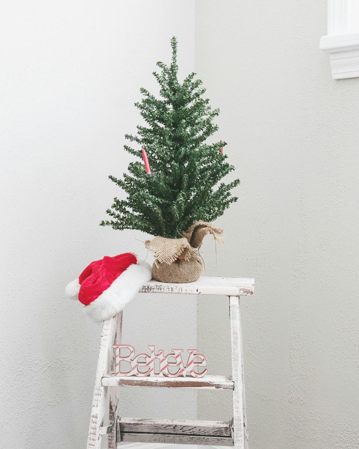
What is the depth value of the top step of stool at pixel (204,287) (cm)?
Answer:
194.3
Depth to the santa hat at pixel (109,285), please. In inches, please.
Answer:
74.5
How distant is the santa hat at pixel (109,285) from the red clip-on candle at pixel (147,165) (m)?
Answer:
0.351
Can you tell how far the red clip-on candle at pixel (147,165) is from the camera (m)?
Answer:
1.947
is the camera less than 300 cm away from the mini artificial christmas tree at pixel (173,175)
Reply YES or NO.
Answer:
YES.
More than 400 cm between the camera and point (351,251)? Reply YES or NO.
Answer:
NO.
